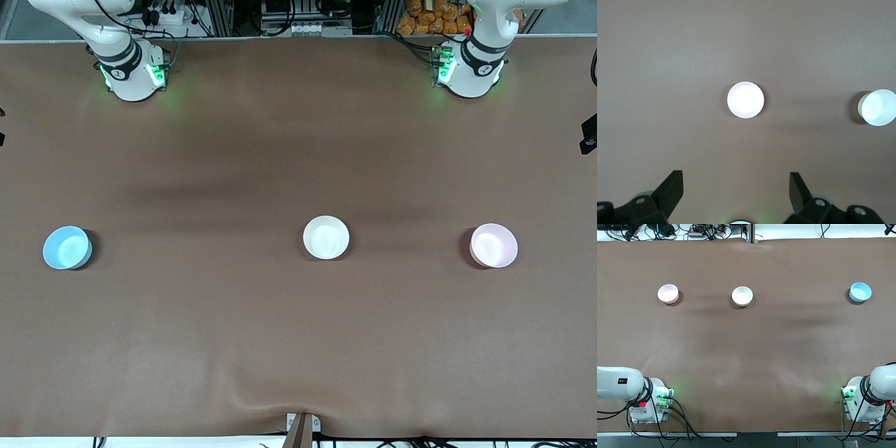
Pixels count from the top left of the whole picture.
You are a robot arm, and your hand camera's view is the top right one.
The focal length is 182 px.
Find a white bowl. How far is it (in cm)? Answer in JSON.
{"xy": [877, 107], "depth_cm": 59.8}
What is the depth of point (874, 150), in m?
0.64
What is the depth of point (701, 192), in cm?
69.5
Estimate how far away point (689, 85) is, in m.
0.63
